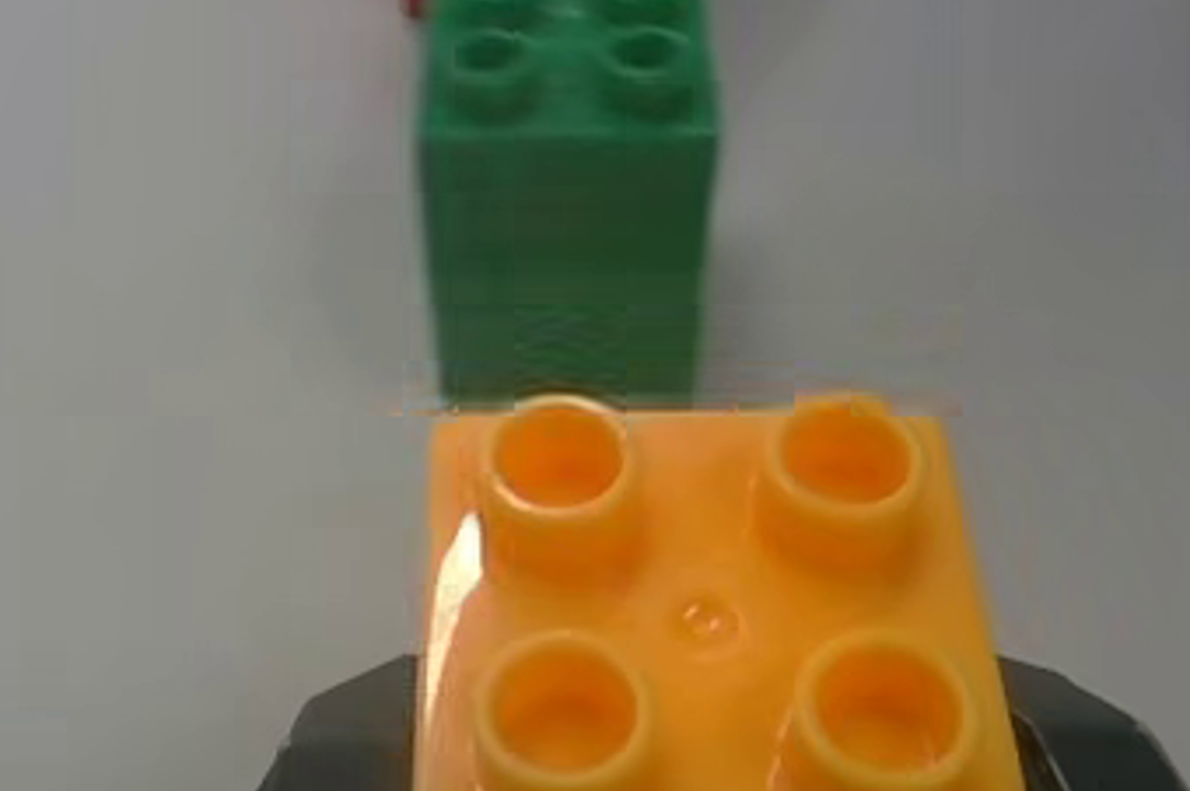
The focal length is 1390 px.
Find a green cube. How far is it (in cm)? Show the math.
Position in the image: (572, 78)
Opposite edges: (421, 175), (712, 175)
Span in the image = 712 - 421 = 291 px
Physical span ≈ 3.0 cm
Depth = focal length · physical span / span in the image = 1390 · 3.0 / 291 = 14.3 cm
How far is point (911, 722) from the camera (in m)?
0.073
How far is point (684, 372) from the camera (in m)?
0.164
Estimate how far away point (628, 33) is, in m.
0.144
